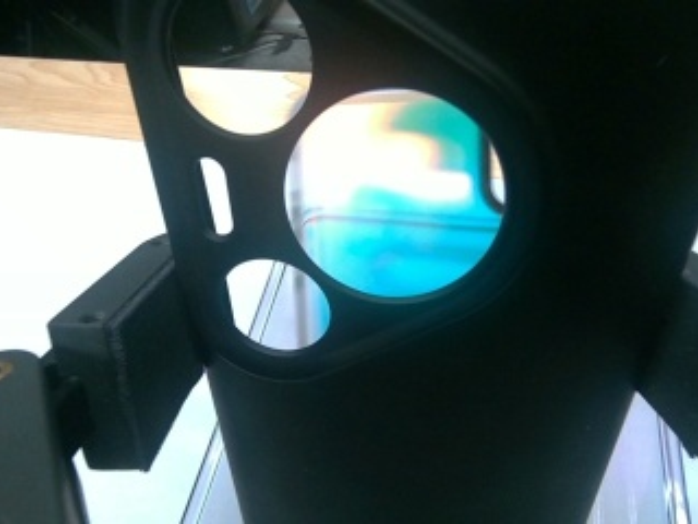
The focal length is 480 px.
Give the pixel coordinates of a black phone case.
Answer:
[430, 415]

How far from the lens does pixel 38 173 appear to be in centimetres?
29.5

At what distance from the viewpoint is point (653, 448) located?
0.504 feet

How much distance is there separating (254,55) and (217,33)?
0.121 m

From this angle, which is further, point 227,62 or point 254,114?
point 227,62

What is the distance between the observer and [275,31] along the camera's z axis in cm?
155.5

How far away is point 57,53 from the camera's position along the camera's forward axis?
4.236 feet

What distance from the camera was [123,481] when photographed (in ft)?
0.596

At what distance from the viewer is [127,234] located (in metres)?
0.254

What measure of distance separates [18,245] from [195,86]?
0.550 ft

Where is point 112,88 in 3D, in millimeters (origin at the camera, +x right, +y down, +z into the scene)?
(-183, -135, 373)

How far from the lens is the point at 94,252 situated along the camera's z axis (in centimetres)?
25.0

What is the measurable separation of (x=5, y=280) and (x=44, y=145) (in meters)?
0.105

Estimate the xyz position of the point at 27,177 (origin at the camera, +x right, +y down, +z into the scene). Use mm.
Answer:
(-195, -51, 293)

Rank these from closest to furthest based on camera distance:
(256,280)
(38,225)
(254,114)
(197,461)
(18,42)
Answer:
(197,461) < (256,280) < (38,225) < (254,114) < (18,42)

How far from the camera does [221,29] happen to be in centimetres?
142.4

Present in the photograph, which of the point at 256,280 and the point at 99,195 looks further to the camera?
the point at 99,195

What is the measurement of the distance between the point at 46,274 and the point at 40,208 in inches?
2.04
